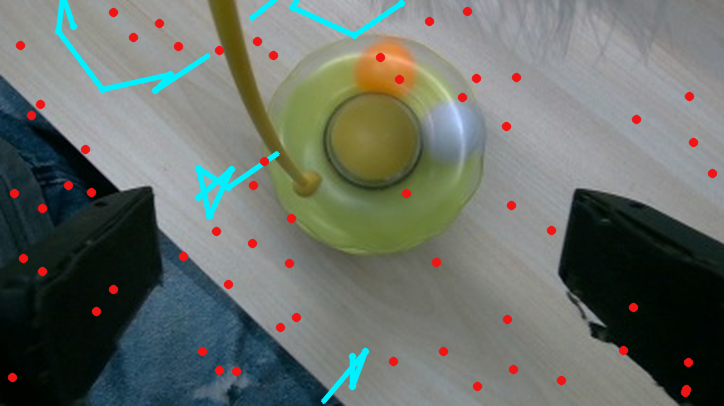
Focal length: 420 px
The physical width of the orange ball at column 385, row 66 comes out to 23 millimetres.
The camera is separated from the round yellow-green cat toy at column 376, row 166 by 156 millimetres.
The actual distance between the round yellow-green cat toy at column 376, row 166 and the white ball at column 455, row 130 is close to 32 millimetres.
